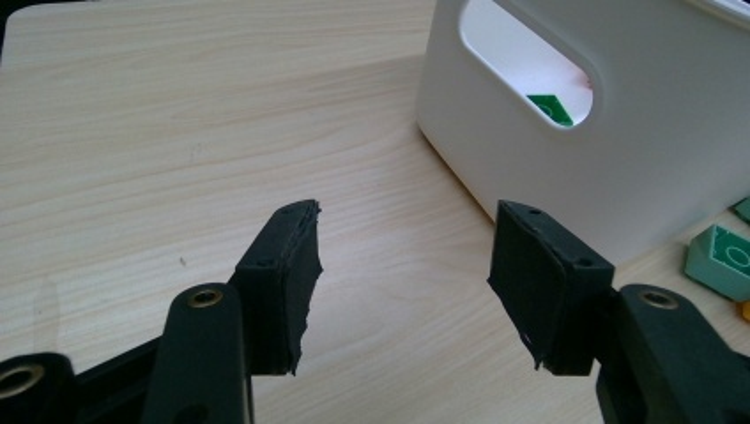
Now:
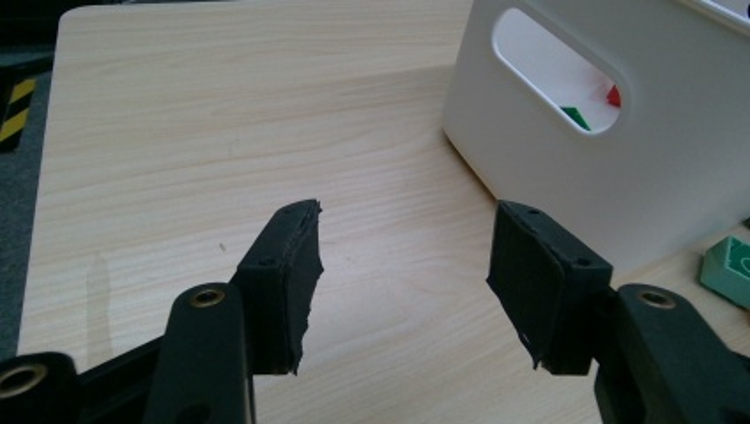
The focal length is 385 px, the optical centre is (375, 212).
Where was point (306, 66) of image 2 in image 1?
[274, 62]
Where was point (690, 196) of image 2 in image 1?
[669, 192]
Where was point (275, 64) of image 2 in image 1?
[240, 61]
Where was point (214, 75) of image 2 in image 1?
[175, 75]
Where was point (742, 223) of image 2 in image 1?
[727, 209]
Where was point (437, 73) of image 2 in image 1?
[412, 63]
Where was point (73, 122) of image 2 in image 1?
[20, 133]
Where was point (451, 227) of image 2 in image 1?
[427, 227]
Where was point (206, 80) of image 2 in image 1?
[166, 81]
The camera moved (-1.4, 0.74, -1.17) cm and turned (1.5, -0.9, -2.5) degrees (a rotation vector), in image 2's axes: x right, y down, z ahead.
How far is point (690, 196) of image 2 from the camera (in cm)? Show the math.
Match in image 1: (669, 192)
Lens distortion: small
Corrected for the turn = (669, 192) rotated by (-1.5, 0.9, 2.5) degrees = (679, 215)
Disparity in y = 215 - 196 = 19 px
Pixels from centre = 215 - 212 = 3 px
Depth = (focal length * move down - pixels from centre * move ahead) / disparity = (385 * 0.74 - 3 * (-1.17)) / 19 = (284.9 - (-3.51)) / 19 = 288.41 / 19 = 15.2 cm
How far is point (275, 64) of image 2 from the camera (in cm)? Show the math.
Match in image 1: (240, 61)
Lens distortion: small
Corrected for the turn = (240, 61) rotated by (-1.5, 0.9, 2.5) degrees = (254, 68)
Disparity in x = 254 - 275 = -21 px
Pixels from centre = 254 - 375 = -121 px
Depth = (focal length * move right - pixels from centre * move ahead) / disparity = (385 * (-1.4) - (-121) * (-1.17)) / (-21) = (-539 - 141.57) / (-21) = -680.57 / (-21) = 32.4 cm
